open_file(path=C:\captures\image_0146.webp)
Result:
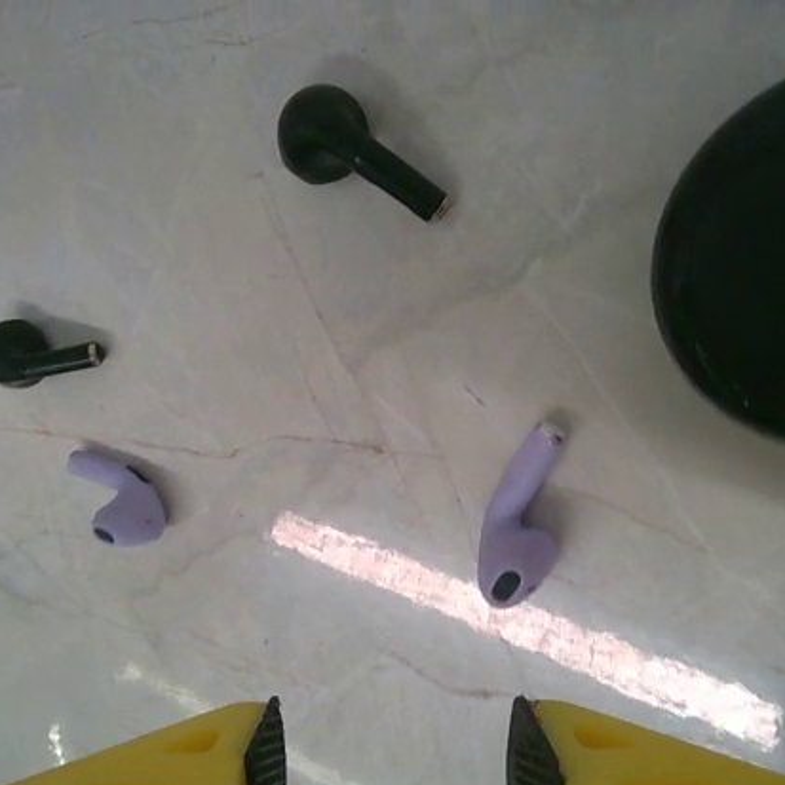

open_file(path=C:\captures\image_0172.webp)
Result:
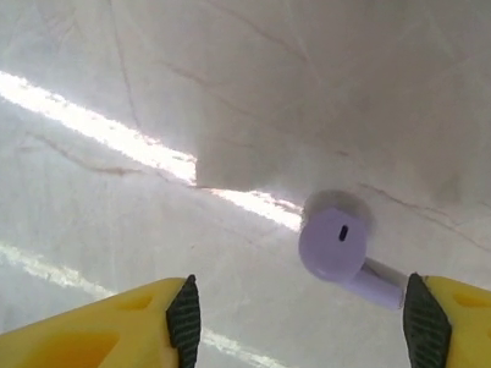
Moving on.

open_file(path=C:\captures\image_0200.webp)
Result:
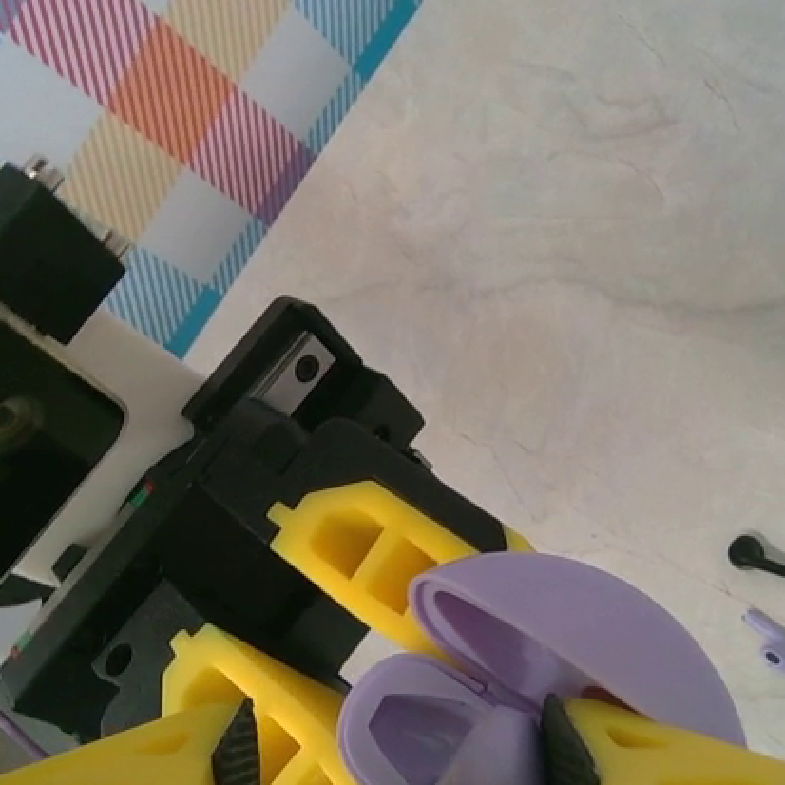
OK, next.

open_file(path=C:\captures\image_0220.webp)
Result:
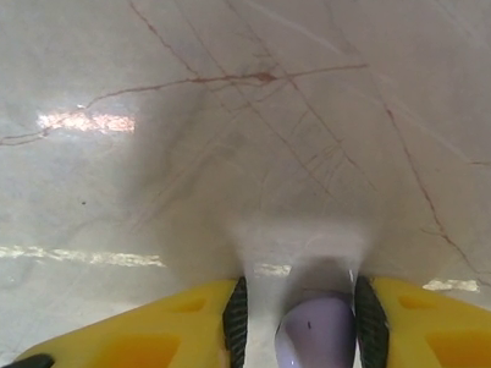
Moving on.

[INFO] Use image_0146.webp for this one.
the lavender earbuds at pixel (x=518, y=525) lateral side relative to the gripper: right
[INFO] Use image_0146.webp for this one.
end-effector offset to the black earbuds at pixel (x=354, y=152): left: 0.3 inches / up: 2.5 inches / forward: 2.6 inches
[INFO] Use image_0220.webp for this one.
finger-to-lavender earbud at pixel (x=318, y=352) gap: 0.4 inches
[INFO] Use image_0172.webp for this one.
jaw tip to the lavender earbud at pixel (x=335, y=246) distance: 0.8 inches
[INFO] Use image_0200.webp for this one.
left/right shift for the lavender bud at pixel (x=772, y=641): right: 6.9 inches
